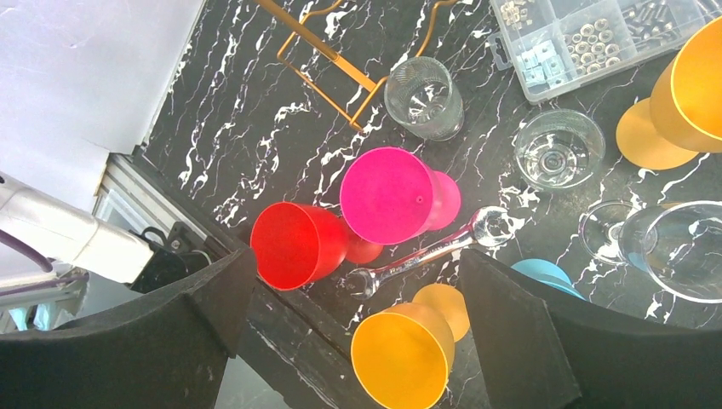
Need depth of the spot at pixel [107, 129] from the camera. 26.9 inches.
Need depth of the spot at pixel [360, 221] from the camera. 12.7 inches.
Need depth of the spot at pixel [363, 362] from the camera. 12.8 inches.
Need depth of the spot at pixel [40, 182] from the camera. 25.2 inches.
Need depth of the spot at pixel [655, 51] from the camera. 13.4 inches.
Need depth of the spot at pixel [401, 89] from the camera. 15.4 inches.
